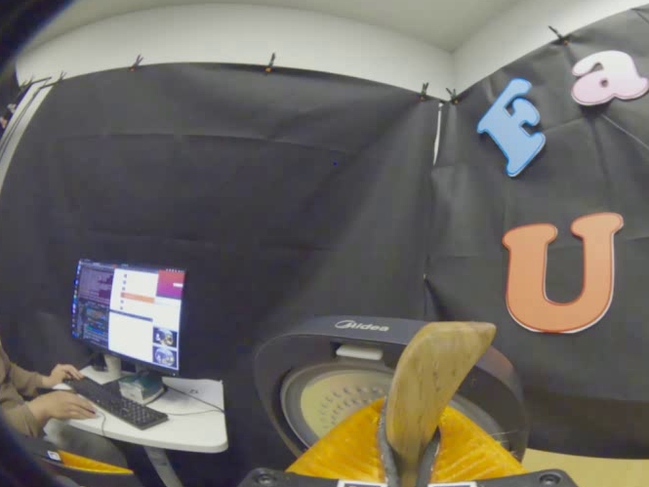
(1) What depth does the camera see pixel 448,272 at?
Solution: Along the camera's viewing axis, pixel 448,272 is 99.3 centimeters out.
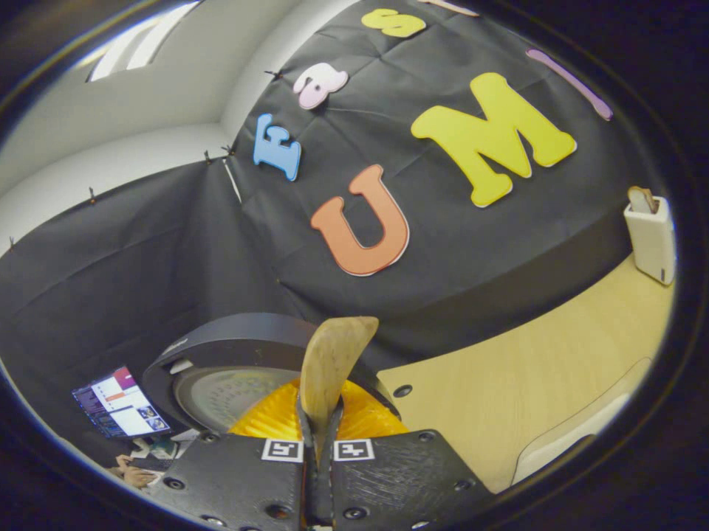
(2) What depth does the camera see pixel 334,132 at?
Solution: Along the camera's viewing axis, pixel 334,132 is 69.4 centimeters out.
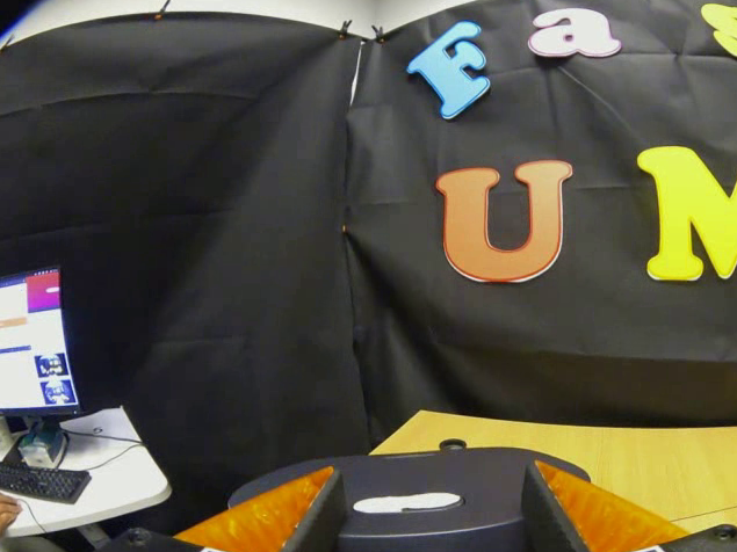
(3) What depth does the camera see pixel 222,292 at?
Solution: Along the camera's viewing axis, pixel 222,292 is 86.1 centimeters out.
